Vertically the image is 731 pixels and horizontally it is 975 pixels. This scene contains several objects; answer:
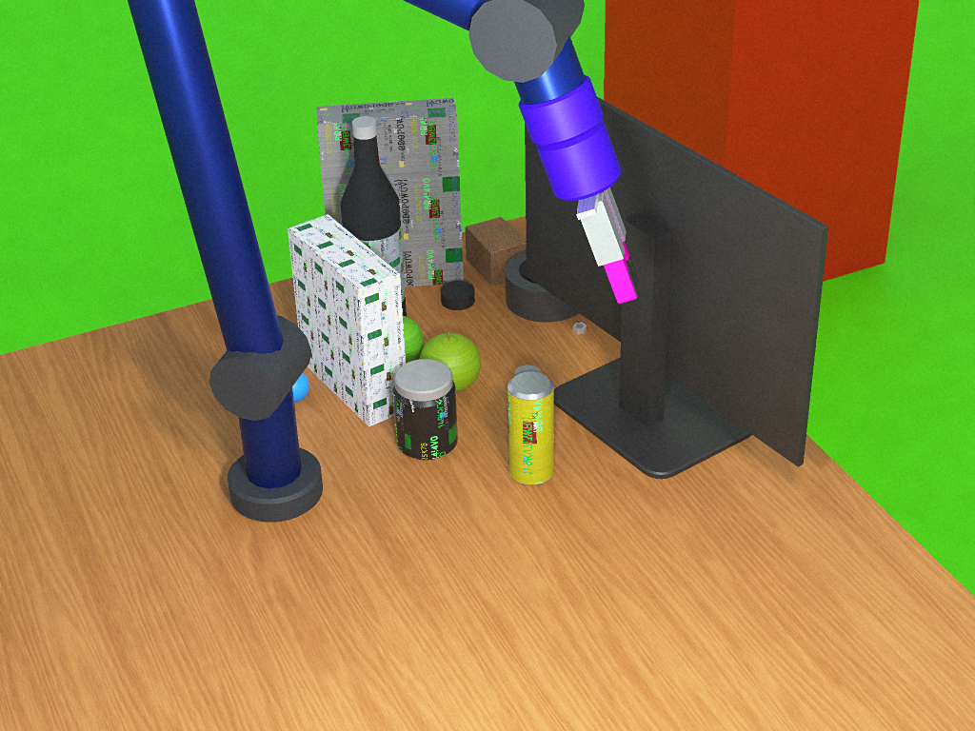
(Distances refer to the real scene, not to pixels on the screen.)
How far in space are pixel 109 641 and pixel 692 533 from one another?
2.155ft

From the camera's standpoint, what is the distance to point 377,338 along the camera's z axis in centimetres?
206.5

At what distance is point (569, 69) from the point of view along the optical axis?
1581 millimetres

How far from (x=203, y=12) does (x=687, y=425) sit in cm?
330.5

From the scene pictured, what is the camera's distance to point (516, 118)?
4.433m

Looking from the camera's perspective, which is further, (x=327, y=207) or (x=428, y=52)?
(x=428, y=52)

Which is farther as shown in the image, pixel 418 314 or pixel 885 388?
pixel 885 388

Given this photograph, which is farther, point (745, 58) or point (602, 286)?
point (745, 58)

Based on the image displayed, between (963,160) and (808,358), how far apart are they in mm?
2550

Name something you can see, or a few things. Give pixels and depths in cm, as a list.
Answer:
- monitor (690,306): 197.8 cm
- jar (425,409): 202.1 cm

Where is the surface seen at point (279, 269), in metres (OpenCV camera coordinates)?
(-0.469, -0.216, 3.865)

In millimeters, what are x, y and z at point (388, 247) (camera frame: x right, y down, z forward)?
(-129, -152, 2216)

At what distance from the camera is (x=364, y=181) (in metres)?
2.171

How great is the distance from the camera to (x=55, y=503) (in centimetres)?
202.4

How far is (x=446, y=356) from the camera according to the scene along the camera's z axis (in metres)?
2.137

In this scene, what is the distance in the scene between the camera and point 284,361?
189.0 cm

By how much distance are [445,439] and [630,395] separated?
0.237 meters

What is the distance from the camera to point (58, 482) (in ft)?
6.745
